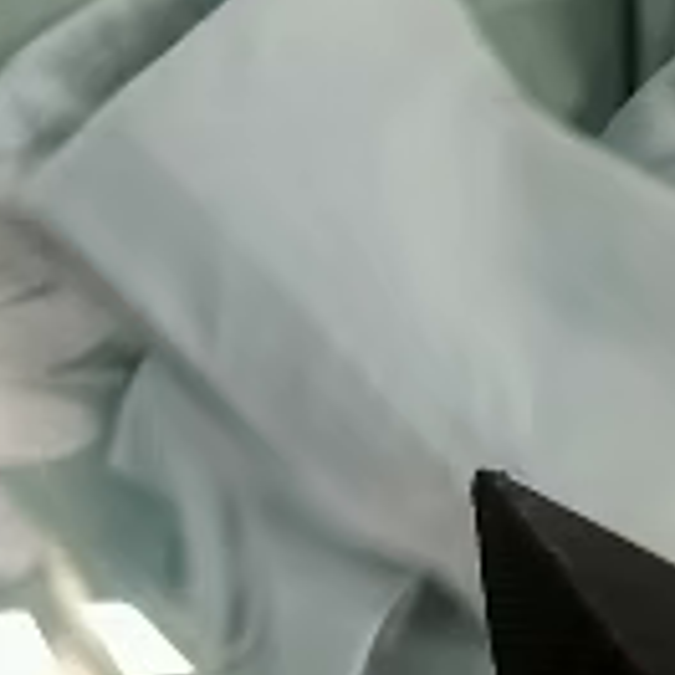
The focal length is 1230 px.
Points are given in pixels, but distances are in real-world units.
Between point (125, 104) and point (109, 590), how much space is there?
0.321ft

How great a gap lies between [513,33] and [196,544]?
0.431 feet

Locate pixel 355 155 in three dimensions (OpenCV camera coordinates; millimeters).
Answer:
(4, -37, 252)

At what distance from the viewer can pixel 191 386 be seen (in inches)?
9.67

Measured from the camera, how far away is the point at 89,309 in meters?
0.228

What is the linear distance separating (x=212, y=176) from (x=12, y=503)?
7.3 cm

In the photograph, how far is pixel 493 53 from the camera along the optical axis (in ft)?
0.891

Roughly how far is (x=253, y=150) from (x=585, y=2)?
0.096 meters

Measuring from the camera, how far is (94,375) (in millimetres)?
232

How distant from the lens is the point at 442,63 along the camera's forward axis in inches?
10.36

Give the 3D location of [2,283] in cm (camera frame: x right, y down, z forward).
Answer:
(-6.0, -1.0, 21.6)

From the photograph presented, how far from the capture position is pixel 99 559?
244mm

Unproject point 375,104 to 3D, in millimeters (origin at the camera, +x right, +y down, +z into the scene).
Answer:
(8, -48, 253)

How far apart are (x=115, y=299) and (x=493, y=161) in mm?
94

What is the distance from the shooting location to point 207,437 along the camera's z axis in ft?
0.821

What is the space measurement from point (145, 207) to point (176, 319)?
24mm

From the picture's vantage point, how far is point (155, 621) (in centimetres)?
25.7

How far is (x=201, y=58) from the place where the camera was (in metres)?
0.228
